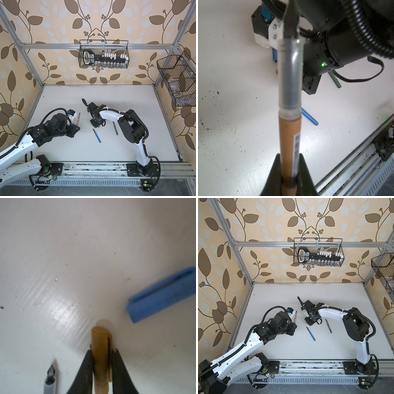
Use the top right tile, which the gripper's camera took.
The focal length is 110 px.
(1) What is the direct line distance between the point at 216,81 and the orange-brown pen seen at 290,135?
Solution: 24.0 cm
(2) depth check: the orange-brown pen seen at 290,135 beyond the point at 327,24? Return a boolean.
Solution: false
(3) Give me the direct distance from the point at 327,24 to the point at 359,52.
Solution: 4.9 cm
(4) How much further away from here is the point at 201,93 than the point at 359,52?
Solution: 7.8 cm
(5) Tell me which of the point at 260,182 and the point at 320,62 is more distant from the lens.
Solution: the point at 260,182
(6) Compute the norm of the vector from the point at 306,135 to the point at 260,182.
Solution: 13.9 cm
